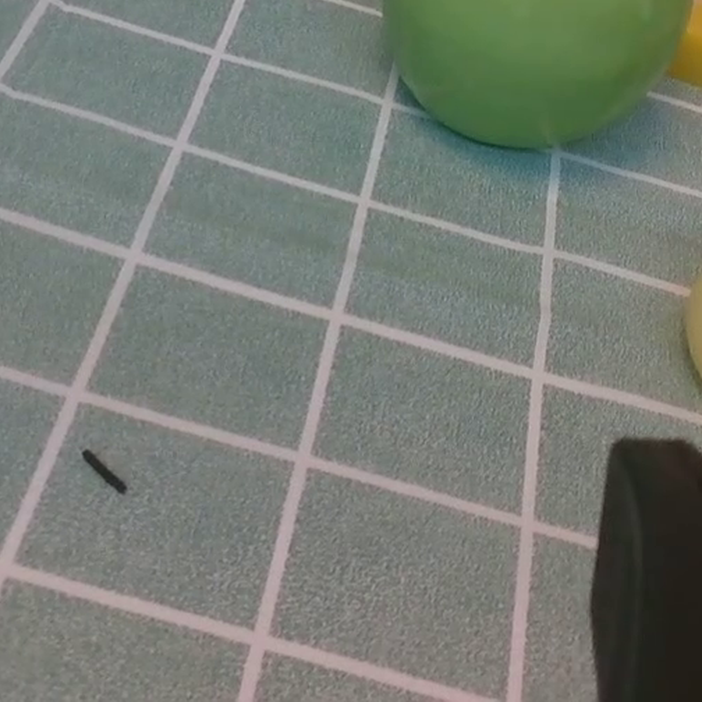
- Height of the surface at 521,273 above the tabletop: 0 centimetres
